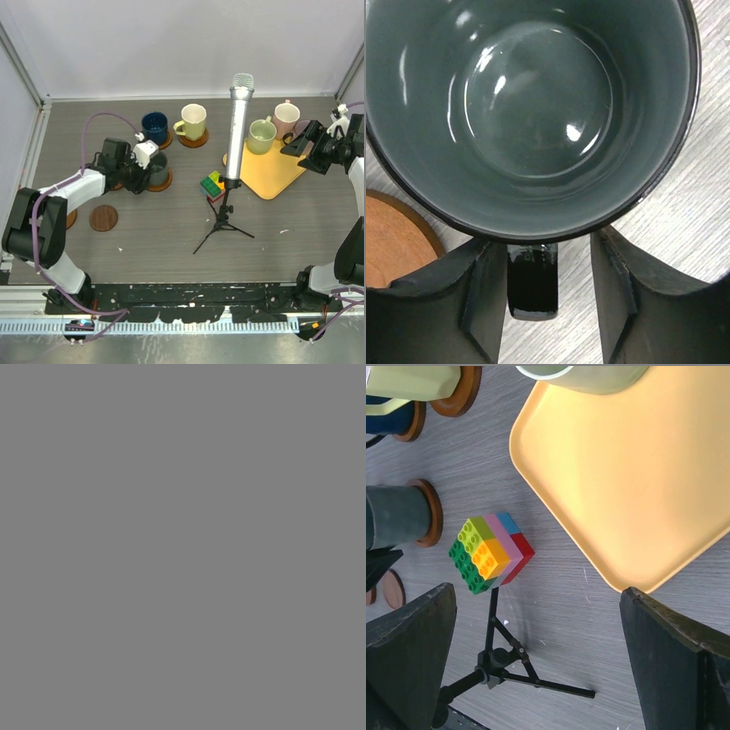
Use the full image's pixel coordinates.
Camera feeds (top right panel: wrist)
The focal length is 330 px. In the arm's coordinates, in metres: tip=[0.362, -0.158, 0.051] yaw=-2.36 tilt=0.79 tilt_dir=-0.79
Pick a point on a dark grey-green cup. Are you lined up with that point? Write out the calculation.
Dark grey-green cup: at (526, 114)
Spot straight below the gripper: (550, 223)
Offset right in the picture ~ -0.012 m
Offset up in the picture ~ 0.051 m
Picture right, in the arm's axes = (cos(yaw), sin(yaw)) = (cos(-2.36), sin(-2.36)) = (-0.710, -0.704)
Picture up, in the arm's axes = (-sin(yaw), cos(yaw)) = (0.704, -0.710)
Move = offset right * picture right + offset up * picture up = -0.012 * (-0.710, -0.704) + 0.051 * (0.704, -0.710) = (0.044, -0.028) m
New position = tip + move = (0.362, -0.158) + (0.044, -0.028) = (0.406, -0.186) m
Distance to move = sqrt(0.044**2 + (-0.028)**2) = 0.052 m
Lined up (within 0.02 m)? 0.052 >= 0.02, so no
